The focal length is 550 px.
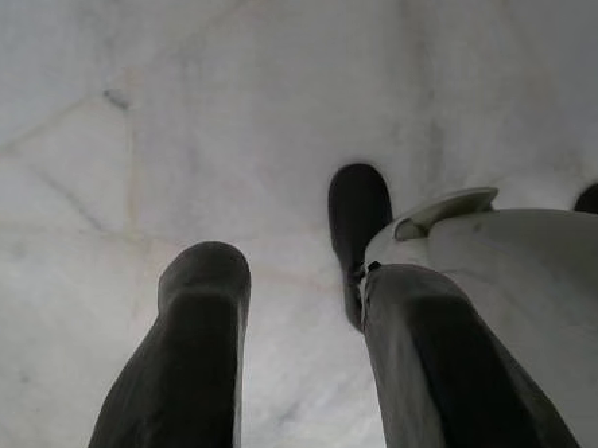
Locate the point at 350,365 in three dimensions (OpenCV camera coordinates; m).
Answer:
(0.062, 0.171, 0.675)

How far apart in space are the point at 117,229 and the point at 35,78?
0.203m

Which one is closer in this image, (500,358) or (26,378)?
(500,358)

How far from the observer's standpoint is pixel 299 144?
64.4 centimetres

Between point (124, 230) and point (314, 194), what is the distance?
23.4 cm

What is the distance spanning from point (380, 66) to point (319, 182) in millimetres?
149

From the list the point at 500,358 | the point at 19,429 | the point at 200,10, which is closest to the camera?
the point at 500,358

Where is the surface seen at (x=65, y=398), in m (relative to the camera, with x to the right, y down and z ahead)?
(-0.298, 0.224, 0.682)

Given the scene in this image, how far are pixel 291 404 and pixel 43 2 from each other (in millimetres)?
563

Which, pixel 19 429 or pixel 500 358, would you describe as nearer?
pixel 500 358

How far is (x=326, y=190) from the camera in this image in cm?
65.6

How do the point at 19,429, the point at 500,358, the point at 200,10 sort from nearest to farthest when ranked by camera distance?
the point at 500,358, the point at 200,10, the point at 19,429

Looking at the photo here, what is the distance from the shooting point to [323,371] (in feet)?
2.213

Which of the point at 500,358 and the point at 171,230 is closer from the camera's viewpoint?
the point at 500,358

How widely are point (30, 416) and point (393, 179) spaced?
0.548 meters

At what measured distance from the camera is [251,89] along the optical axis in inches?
24.91

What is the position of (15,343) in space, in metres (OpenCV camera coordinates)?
(-0.359, 0.152, 0.672)

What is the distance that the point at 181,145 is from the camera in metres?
0.641

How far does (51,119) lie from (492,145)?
520 mm

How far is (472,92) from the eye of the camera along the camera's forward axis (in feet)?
2.114

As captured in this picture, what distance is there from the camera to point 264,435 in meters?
0.683

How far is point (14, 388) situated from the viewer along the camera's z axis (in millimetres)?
679

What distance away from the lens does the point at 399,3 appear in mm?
624
